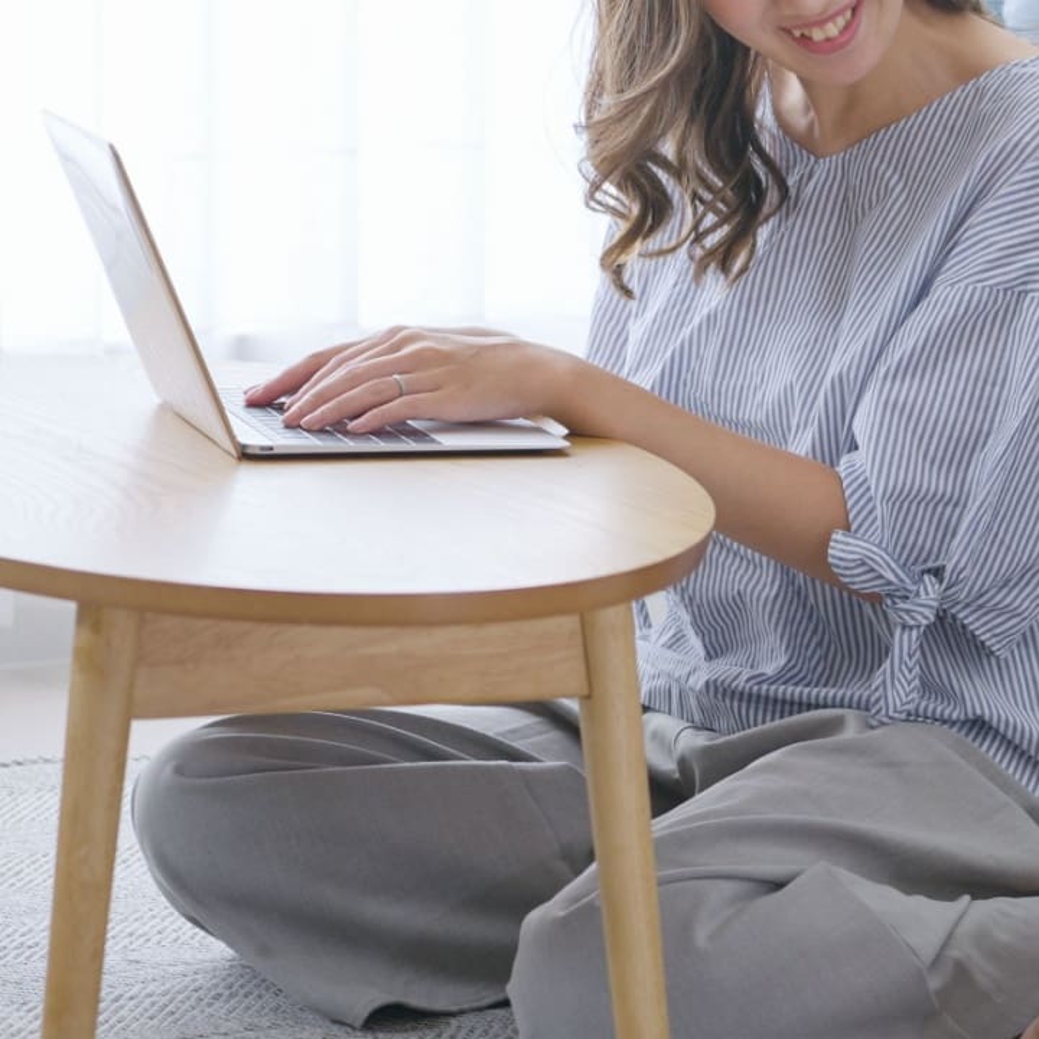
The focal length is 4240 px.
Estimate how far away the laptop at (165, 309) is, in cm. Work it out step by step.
Edges: (42, 115), (569, 448)
Physical size ≈ 40.0 cm
Size in pixels = √((569 − 42)² + (448 − 115)²) = 623 px
Depth = focal length × physical size / size in pixels = 4240 × 40.0 / 623 = 272.2 cm
